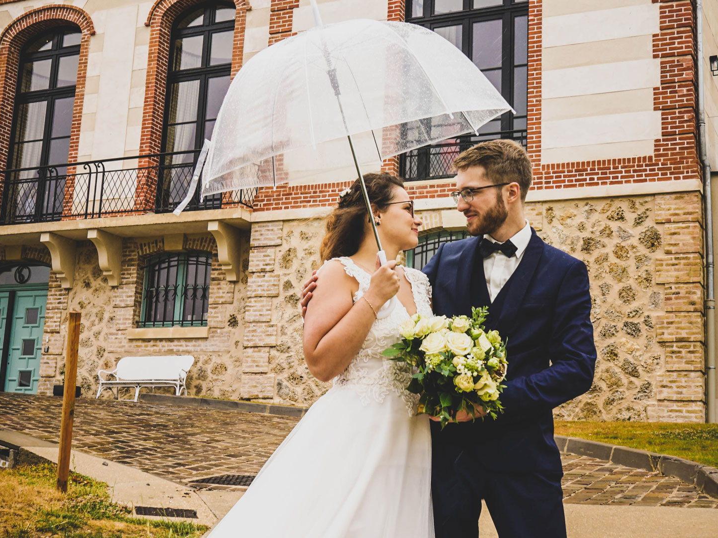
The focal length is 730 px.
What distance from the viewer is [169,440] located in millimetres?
8287

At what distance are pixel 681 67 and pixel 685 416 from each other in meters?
5.12

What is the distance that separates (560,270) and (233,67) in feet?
40.5

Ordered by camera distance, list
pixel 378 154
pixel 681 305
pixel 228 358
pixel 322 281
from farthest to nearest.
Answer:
pixel 228 358, pixel 681 305, pixel 378 154, pixel 322 281

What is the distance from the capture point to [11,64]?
53.8 feet

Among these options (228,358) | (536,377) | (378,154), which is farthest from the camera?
(228,358)

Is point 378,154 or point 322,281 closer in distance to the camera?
point 322,281

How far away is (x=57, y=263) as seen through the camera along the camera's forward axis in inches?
570

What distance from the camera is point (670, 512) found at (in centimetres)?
508

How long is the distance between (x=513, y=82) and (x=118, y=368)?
8802mm

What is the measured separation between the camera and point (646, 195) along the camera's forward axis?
10.9m

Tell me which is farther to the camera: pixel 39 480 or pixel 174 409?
pixel 174 409

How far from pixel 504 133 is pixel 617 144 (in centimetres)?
181

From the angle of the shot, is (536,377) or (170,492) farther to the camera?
(170,492)

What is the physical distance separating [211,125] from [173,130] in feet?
3.00

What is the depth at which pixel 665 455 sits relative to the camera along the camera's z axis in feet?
22.3

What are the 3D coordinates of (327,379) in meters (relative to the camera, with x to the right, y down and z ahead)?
(-0.13, 0.44, 2.93)

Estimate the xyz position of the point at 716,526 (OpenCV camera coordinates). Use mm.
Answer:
(2274, 1641, 4677)

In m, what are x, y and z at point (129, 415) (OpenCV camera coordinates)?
(-3.26, 2.08, 10.33)

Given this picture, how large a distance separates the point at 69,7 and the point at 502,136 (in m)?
9.92

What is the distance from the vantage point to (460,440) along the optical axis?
8.72 ft

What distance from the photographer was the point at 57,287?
14.9 meters

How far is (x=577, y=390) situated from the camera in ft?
8.29
